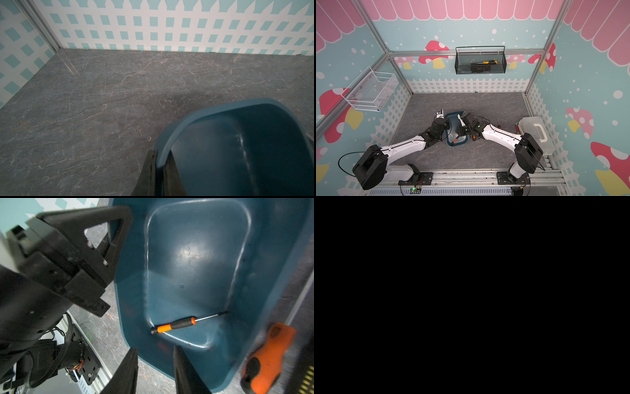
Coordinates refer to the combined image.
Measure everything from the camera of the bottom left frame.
### Determine whether the orange-black screwdriver @ column 175, row 324 is within 5 centimetres of the end-effector fingertips. Yes or no?
no

